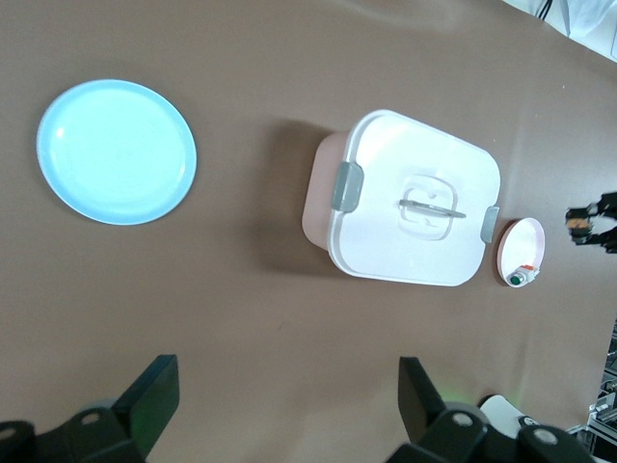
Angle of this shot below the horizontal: 60 degrees
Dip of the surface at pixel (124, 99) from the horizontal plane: 11 degrees
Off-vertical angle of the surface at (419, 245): 89 degrees
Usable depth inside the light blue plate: 0.6 inches
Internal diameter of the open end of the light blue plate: 6.9 inches
